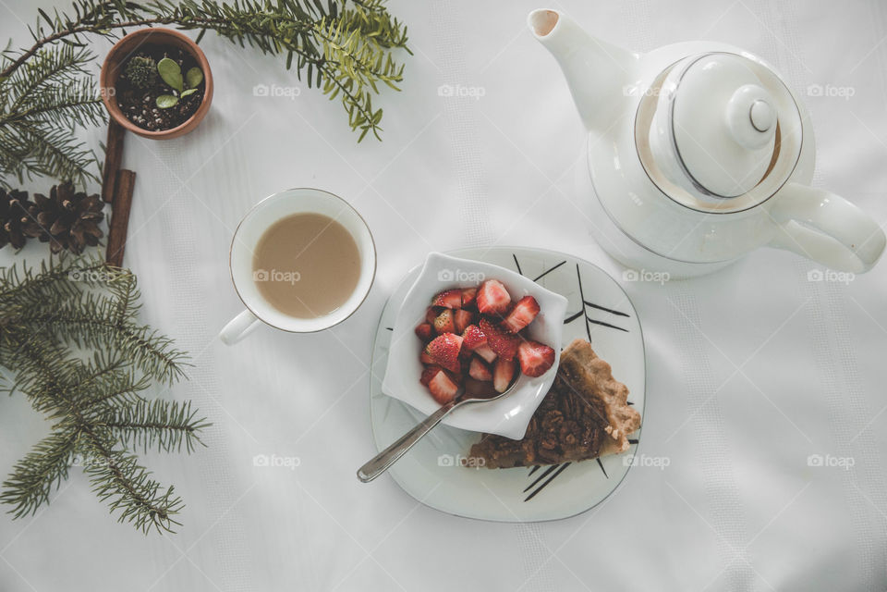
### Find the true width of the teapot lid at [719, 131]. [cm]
8.6 cm

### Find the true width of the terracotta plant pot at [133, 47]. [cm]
7.2 cm

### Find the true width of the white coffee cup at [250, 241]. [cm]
9.3 cm

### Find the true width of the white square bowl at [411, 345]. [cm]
11.0 cm

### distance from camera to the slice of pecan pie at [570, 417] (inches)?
19.3 in

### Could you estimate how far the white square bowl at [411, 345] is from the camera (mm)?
469 mm

